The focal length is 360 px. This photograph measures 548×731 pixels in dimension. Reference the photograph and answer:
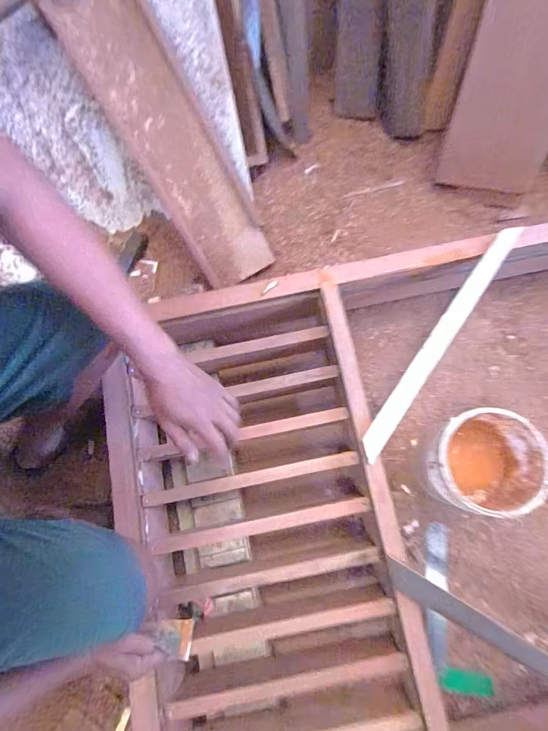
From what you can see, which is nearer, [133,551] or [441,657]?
[133,551]

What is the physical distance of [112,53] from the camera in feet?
2.582

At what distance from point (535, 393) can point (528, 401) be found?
0.091 feet

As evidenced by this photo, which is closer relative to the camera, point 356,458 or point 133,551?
point 133,551

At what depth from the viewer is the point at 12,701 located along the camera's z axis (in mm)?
735

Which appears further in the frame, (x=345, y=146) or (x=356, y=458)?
(x=345, y=146)

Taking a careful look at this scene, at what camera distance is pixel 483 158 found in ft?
3.395

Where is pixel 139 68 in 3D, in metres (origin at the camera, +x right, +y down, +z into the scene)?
(-0.277, -0.614, 0.800)

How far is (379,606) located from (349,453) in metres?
0.256

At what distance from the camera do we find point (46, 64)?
84.0 cm

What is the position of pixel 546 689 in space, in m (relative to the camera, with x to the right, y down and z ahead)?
(0.525, 0.625, 0.629)

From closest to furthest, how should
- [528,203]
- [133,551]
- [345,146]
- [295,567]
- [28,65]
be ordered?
1. [133,551]
2. [295,567]
3. [28,65]
4. [528,203]
5. [345,146]

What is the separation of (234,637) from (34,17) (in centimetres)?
124.2

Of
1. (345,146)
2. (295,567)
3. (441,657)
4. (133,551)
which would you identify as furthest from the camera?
(345,146)

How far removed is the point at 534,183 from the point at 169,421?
1188mm

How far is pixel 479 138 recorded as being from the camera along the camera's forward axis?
3.329 ft

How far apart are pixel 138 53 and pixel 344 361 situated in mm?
762

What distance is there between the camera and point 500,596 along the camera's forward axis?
2.280ft

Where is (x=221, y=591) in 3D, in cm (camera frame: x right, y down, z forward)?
(-8.9, 38.7, 59.4)

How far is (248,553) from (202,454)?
21.9 cm

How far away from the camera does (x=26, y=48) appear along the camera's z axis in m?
0.831

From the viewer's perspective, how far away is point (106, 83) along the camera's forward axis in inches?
32.34

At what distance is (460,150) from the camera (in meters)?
1.043
